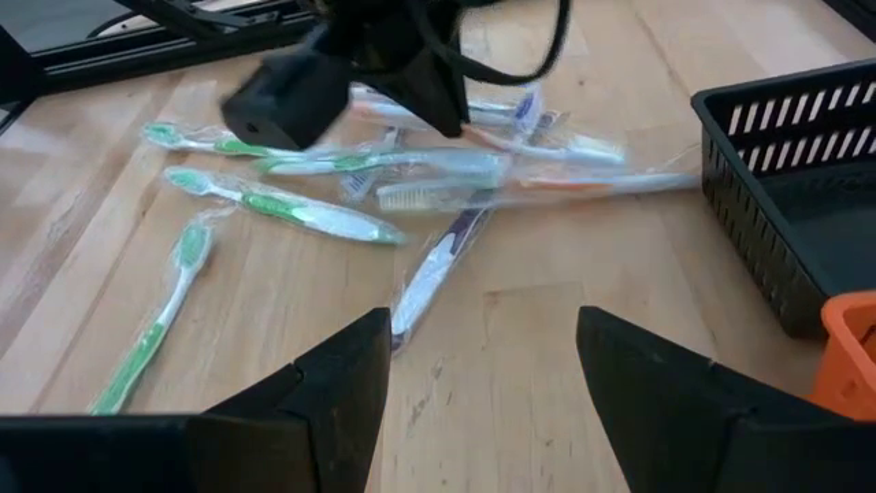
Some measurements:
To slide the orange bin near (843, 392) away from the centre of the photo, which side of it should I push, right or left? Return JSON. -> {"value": "left"}
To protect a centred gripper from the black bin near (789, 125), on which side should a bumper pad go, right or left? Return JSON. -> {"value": "right"}
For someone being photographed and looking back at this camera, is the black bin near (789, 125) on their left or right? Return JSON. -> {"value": "left"}
